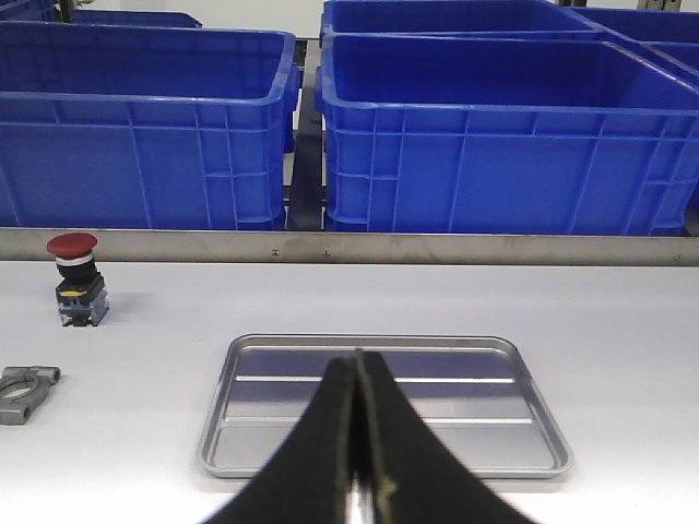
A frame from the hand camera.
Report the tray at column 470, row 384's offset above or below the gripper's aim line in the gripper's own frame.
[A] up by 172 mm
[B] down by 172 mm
B
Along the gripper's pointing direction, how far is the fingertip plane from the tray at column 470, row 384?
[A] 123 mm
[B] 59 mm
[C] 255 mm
C
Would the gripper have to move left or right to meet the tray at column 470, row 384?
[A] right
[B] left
A
